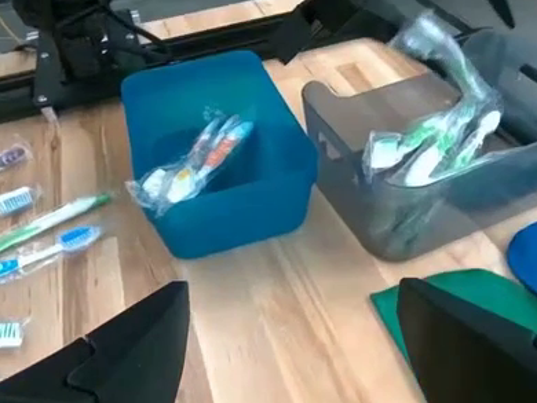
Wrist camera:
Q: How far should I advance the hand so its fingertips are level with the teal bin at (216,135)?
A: 29.5 centimetres.
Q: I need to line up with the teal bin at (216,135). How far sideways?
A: Left by 4.8 centimetres.
